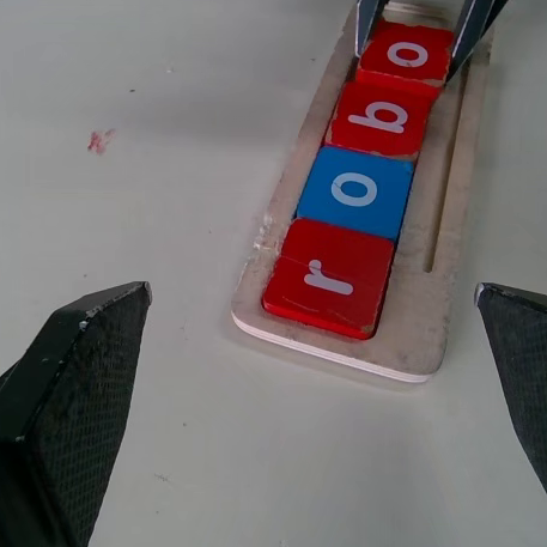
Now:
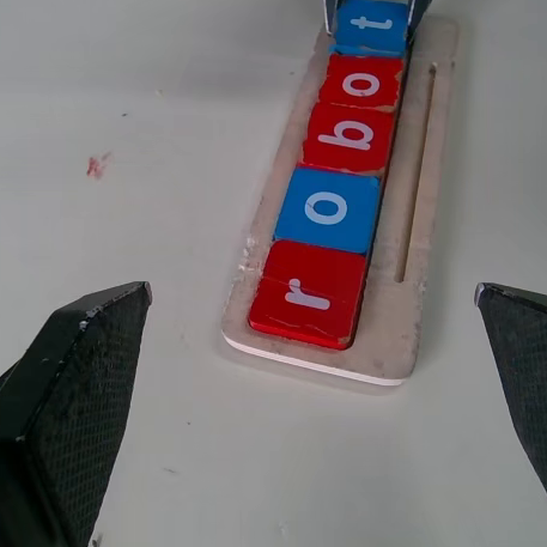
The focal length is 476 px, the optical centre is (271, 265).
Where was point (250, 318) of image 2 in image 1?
[265, 300]
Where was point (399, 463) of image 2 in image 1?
[421, 467]
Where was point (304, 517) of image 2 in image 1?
[314, 521]
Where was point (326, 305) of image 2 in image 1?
[348, 291]
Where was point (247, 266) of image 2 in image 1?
[263, 244]
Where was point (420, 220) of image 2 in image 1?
[452, 210]
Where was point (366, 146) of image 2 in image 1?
[400, 129]
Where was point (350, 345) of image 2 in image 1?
[372, 335]
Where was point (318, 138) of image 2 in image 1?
[348, 118]
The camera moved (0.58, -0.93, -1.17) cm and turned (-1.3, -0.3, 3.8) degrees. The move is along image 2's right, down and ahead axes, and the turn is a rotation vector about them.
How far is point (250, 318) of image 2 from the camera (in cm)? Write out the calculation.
Match in image 1: (265, 300)
Lens distortion: small
Corrected for the turn = (265, 300) rotated by (1.3, 0.3, -3.8) degrees = (269, 289)
Disparity in y = 289 - 318 = -29 px
Pixels from centre = 289 - 265 = 24 px
Depth = (focal length * move down - pixels from centre * move ahead) / disparity = (476 * (-0.93) - 24 * (-1.17)) / (-29) = (-442.68 - (-28.08)) / (-29) = -414.6 / (-29) = 14.3 cm
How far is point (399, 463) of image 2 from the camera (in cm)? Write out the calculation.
Match in image 1: (421, 467)
Lens distortion: small
Corrected for the turn = (421, 467) rotated by (1.3, 0.3, -3.8) degrees = (435, 444)
Disparity in x = 435 - 399 = 36 px
Pixels from centre = 435 - 271 = 164 px
Depth = (focal length * move right - pixels from centre * move ahead) / disparity = (476 * 0.58 - 164 * (-1.17)) / 36 = (276.08 - (-191.88)) / 36 = 467.96 / 36 = 13.0 cm
